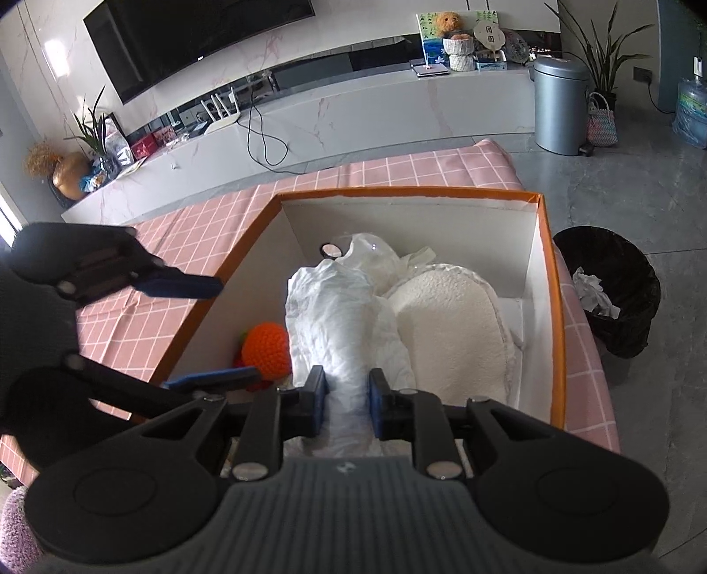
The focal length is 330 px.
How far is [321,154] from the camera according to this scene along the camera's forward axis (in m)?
1.493

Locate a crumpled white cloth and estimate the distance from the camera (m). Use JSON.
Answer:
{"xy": [340, 322], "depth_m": 0.142}

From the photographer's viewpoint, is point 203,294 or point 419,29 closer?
point 203,294

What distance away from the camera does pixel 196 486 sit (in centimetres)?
4.8

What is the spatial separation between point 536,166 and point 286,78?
50.03 inches

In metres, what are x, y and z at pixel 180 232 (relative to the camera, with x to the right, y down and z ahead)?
(-0.305, -0.117, 0.539)

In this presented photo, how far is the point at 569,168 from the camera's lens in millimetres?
1036

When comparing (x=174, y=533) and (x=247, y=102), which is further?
(x=247, y=102)

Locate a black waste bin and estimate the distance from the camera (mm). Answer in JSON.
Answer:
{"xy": [614, 292], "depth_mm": 513}

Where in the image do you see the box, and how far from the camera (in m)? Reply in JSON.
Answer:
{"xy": [555, 309], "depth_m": 0.145}

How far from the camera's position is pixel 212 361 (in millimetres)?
220

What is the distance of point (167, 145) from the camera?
1603 millimetres

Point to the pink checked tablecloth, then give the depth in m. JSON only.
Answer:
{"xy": [212, 224], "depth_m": 0.518}

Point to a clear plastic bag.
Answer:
(376, 256)

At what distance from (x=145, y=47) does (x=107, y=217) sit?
1223 mm

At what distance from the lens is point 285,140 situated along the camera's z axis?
1.441m

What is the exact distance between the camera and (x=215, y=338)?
22.1cm

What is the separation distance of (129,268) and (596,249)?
73.5cm

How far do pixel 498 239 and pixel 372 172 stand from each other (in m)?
0.302

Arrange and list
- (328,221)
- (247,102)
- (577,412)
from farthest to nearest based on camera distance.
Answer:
(247,102) > (328,221) > (577,412)

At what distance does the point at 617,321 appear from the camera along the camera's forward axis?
15.61 inches

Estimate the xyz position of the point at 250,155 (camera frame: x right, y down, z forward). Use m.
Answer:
(-0.490, -0.713, 1.505)
